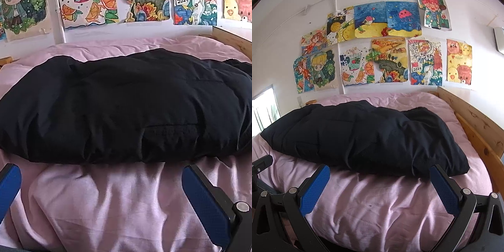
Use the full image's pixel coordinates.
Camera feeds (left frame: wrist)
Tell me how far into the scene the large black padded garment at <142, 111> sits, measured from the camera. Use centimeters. The depth is 19.5 cm.
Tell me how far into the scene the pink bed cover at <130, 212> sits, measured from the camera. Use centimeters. The depth is 20.0 cm.
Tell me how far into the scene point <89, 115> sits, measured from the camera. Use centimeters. The depth is 19.4 cm.
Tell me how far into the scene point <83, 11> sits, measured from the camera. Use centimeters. The depth is 71.4 cm.
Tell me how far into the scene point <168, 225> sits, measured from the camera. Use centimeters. The depth is 19.5 cm.
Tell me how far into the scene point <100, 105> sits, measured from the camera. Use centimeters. The depth is 20.2 cm.
